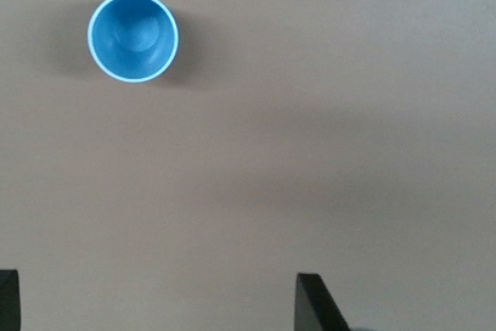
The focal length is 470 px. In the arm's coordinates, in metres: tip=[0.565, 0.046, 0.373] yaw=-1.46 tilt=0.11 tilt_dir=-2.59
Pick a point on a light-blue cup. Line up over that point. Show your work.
Light-blue cup: at (131, 31)
Going straight down, the gripper lands at: (164, 93)
Offset right in the picture ≈ -0.033 m
Offset up in the picture ≈ 0.070 m
Picture right, in the arm's axes = (cos(yaw), sin(yaw)) = (cos(-1.46), sin(-1.46)) = (0.111, -0.994)
Picture up, in the arm's axes = (-sin(yaw), cos(yaw)) = (0.994, 0.111)
Move = offset right × picture right + offset up × picture up = -0.033 × (0.111, -0.994) + 0.070 × (0.994, 0.111) = (0.066, 0.041) m
Goal = tip + move = (0.565, 0.046) + (0.066, 0.041) = (0.631, 0.087) m
Distance to move = √(0.066² + 0.041²) = 0.078 m
Lined up before moving (within 0.02 m)? 0.078 ≥ 0.02, so no
